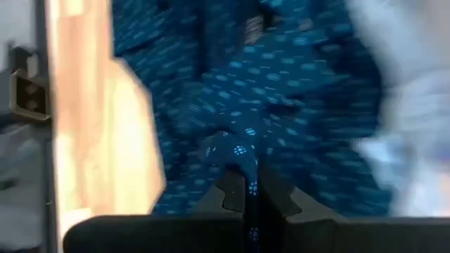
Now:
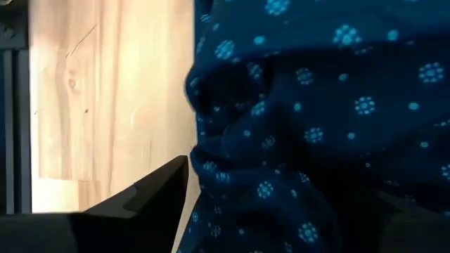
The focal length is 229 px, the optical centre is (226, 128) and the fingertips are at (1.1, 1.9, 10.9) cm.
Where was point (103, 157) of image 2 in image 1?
[107, 192]
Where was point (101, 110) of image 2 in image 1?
[104, 166]
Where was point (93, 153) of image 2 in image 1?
[101, 190]
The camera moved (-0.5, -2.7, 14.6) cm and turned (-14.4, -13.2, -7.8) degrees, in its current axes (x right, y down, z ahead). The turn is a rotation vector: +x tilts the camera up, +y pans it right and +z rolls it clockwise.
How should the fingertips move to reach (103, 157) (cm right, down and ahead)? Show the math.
Same point in image 1: (107, 192)
Lens distortion: small
Without the rotation = (107, 192) rotated by (14.4, 13.2, 7.8) degrees = (167, 119)
Disparity in x = 167 − 103 = 64 px
Pixels from centre = 167 − 226 = -59 px
Depth = (focal length × move right − pixels from centre × move ahead) ÷ disparity = (229 × (-0.5) − (-59) × 14.6) ÷ 64 = (-114.5 − (-861.4)) ÷ 64 = 746.9 ÷ 64 = 11.7 cm
Right of the camera = (x − centre x) × depth ÷ focal length = (103 − 226) × 11.7 ÷ 229 = -6.3 cm
Down from the camera = (y − centre y) × depth ÷ focal length = (157 − 128) × 11.7 ÷ 229 = 1.5 cm
Offset = (right, down, depth) − fingertips = (-6.3, 1.5, 11.7) − (1.1, 1.9, 10.9) = (-7.4, -0.4, 0.8) cm
Between the fingers? no
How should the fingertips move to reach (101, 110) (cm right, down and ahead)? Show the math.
Same point in image 1: (104, 166)
Lens distortion: small
Without the rotation = (104, 166) rotated by (14.4, 13.2, 7.8) degrees = (166, 95)
Disparity in x = 166 − 101 = 65 px
Pixels from centre = 166 − 226 = -60 px
Depth = (focal length × move right − pixels from centre × move ahead) ÷ disparity = (229 × (-0.5) − (-60) × 14.6) ÷ 65 = (-114.5 − (-876)) ÷ 65 = 761.5 ÷ 65 = 11.7 cm
Right of the camera = (x − centre x) × depth ÷ focal length = (101 − 226) × 11.7 ÷ 229 = -6.4 cm
Down from the camera = (y − centre y) × depth ÷ focal length = (110 − 128) × 11.7 ÷ 229 = -0.9 cm
Offset = (right, down, depth) − fingertips = (-6.4, -0.9, 11.7) − (1.1, 1.9, 10.9) = (-7.5, -2.8, 0.8) cm
Between the fingers? no
